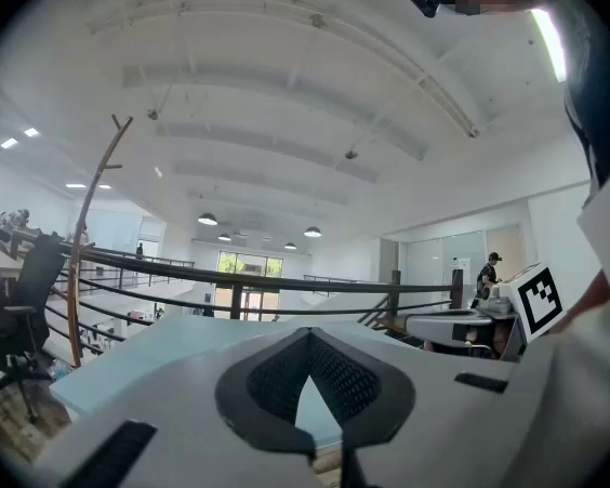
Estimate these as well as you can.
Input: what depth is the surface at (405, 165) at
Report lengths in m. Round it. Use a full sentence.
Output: Looking through the camera, the surface at (405, 165) is about 3.31 m away.
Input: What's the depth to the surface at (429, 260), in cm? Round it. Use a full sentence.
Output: The surface at (429, 260) has a depth from the camera of 413 cm.
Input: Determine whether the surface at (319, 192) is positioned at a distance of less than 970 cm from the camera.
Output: yes
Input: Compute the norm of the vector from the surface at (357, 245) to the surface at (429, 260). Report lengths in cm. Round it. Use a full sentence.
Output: The surface at (357, 245) and the surface at (429, 260) sit about 228 cm from each other.
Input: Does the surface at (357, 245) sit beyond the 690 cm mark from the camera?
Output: no
